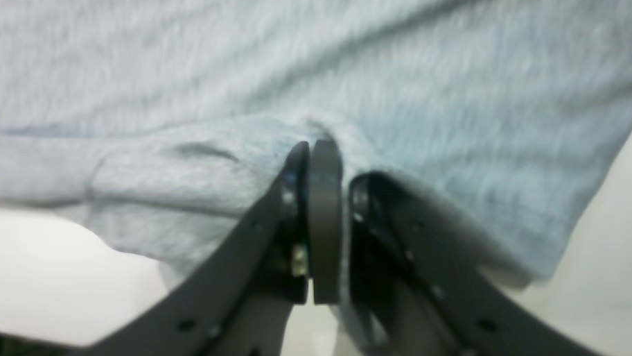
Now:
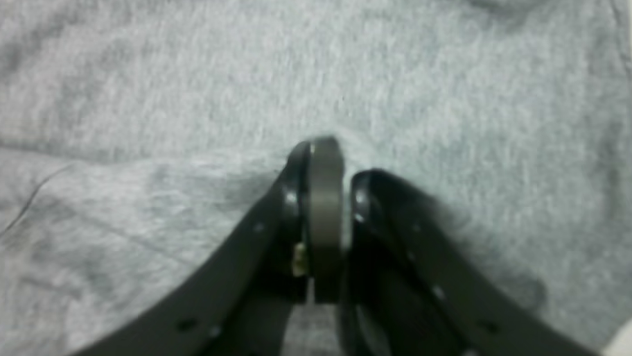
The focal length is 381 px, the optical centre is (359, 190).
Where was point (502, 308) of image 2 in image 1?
on the gripper
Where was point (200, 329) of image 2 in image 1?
on the gripper
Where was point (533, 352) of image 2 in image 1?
on the gripper
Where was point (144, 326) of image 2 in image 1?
on the gripper
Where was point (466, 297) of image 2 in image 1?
on the gripper
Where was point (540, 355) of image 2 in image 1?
on the gripper
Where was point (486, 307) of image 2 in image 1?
on the gripper
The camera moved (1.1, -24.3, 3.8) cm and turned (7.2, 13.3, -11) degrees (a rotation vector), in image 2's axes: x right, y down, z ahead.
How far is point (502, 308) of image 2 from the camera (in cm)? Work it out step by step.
Same point in image 1: it moves with the camera, so can't triangulate
Depth by eye ≈ 6.2 cm
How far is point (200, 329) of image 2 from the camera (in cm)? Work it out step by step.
Same point in image 1: it moves with the camera, so can't triangulate
Depth by eye ≈ 5.7 cm
